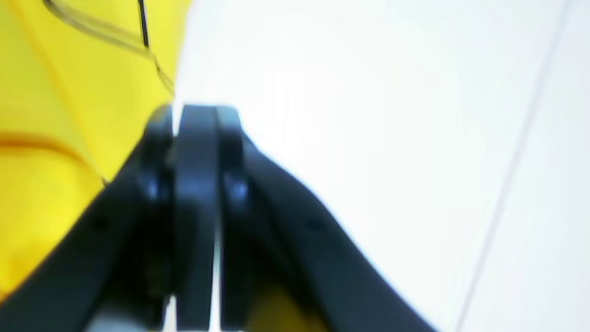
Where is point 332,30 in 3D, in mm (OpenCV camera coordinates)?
(15, -60, 241)

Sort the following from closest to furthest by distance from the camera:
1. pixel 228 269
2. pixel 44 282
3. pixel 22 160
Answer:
pixel 44 282 → pixel 228 269 → pixel 22 160

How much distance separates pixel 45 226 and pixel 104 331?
0.142 meters

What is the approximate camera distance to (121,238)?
0.251 feet

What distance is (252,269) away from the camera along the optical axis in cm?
9.3

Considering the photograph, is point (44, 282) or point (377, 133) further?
point (377, 133)

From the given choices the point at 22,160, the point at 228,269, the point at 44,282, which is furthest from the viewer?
the point at 22,160

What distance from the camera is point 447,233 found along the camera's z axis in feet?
0.821

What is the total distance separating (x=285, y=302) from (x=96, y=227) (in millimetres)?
32

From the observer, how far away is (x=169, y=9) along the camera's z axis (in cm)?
22.2

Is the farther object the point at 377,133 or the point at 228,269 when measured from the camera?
the point at 377,133

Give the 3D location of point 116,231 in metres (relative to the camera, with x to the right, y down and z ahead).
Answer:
(-0.028, 0.010, 0.078)

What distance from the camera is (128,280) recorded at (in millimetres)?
78

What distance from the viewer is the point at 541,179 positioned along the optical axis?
0.861 ft

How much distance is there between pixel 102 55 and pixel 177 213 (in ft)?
0.492

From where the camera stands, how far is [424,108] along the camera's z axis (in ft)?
0.820

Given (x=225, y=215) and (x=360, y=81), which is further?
(x=360, y=81)

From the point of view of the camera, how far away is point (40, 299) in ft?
0.208

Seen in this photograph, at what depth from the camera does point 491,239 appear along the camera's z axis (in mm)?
255

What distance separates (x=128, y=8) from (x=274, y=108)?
0.249 feet

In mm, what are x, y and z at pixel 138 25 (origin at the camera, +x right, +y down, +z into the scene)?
(-67, -60, 218)

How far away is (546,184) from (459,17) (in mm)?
86

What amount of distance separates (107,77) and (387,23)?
0.415 ft
